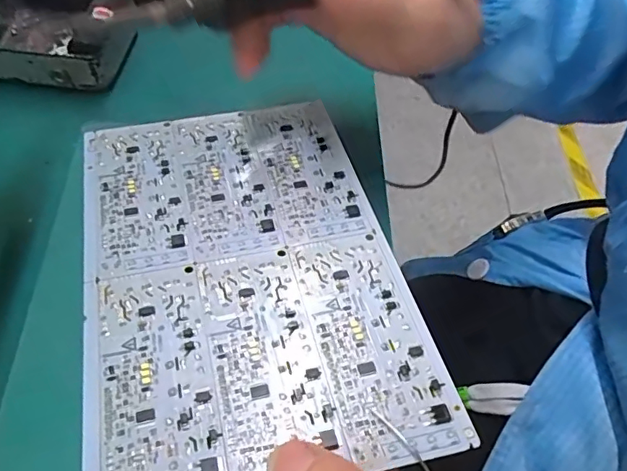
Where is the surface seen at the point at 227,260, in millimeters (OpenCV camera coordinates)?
(-39, 11, 230)

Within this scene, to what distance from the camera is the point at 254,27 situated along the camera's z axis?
23.3 cm

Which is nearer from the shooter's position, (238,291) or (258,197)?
(238,291)

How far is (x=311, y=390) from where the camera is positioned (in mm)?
190

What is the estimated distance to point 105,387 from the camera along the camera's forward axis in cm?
18.6

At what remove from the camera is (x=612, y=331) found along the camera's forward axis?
1.052 feet

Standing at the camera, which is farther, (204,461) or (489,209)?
(489,209)

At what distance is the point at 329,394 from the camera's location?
7.46 inches

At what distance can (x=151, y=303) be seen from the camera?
21.3cm

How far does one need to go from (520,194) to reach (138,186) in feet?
4.118

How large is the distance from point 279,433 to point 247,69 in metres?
0.163

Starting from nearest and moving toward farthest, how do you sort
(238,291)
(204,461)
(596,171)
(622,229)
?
(204,461) → (238,291) → (622,229) → (596,171)

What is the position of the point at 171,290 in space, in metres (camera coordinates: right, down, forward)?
(-0.061, 0.024, 0.218)

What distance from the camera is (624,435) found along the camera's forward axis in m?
0.311

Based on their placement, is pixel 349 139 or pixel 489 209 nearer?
pixel 349 139

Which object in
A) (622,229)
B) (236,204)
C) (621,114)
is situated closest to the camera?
(236,204)

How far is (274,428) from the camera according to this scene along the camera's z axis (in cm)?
17.9

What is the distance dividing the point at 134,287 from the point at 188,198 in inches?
2.25

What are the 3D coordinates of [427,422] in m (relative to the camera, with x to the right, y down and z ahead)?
(0.041, 0.068, 0.184)

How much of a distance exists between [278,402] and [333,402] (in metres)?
0.020

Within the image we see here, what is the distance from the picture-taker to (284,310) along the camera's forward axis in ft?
0.700

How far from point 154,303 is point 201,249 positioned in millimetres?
34
